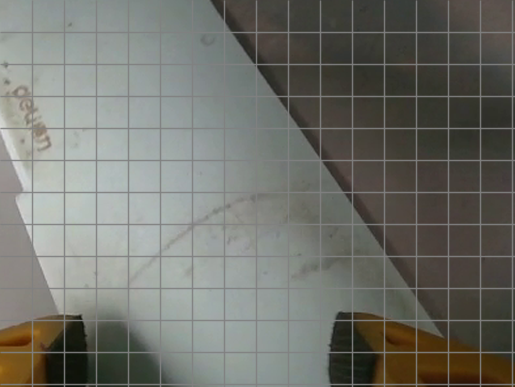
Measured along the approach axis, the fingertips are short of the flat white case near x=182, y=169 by 2.8 centimetres.
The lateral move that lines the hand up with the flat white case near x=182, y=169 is 0.6 centimetres left.
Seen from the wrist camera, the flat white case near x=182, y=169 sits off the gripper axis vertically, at 2.0 centimetres up.
